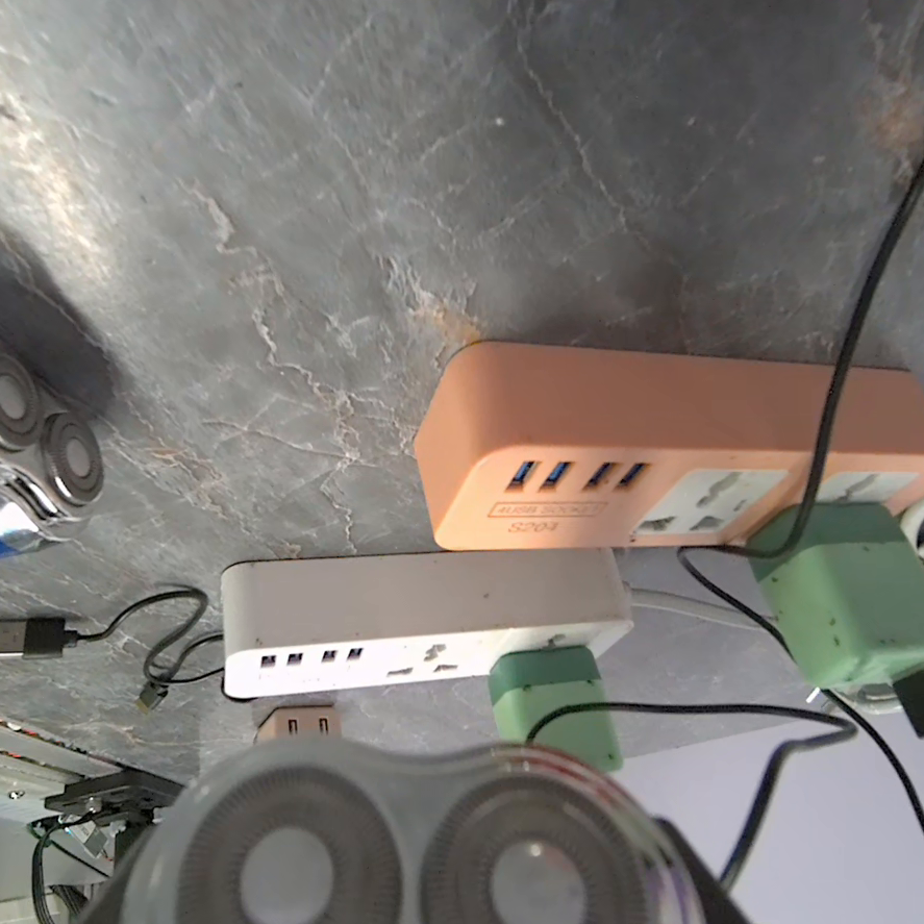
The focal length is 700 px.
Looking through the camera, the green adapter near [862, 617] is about 19.3 cm away.
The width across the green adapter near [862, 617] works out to 4.5 cm.
